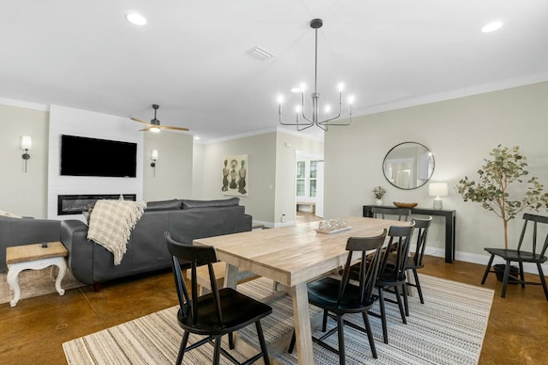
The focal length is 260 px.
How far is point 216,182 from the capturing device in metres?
8.57

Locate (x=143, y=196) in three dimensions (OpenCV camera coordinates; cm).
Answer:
(-328, 35, 649)

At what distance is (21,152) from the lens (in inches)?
192

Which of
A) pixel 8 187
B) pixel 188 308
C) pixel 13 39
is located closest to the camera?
pixel 188 308

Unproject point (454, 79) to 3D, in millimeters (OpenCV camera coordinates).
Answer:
(2512, -1433, 3781)

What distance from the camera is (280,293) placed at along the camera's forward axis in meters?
2.54

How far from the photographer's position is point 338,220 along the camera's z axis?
2459 millimetres

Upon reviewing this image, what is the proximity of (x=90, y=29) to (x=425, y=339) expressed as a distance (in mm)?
4025

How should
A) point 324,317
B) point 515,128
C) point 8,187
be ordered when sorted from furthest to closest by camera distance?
1. point 8,187
2. point 515,128
3. point 324,317

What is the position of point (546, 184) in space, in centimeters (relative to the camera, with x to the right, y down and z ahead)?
(354, 4, 352)

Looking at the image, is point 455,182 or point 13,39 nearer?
point 13,39

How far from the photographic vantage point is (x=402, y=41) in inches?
112

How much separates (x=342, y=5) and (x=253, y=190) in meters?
5.51

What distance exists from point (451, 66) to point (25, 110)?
23.4ft

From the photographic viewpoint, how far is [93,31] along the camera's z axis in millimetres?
2626

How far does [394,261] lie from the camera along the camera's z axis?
8.26 feet

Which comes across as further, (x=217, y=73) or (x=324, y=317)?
(x=217, y=73)

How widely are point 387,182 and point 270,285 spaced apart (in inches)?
121

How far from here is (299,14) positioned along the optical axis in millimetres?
2386

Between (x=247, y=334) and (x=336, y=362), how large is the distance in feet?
2.24

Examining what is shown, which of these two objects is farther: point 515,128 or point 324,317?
point 515,128

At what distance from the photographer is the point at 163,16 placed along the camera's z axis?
2407mm

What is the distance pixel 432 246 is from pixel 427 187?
3.22ft
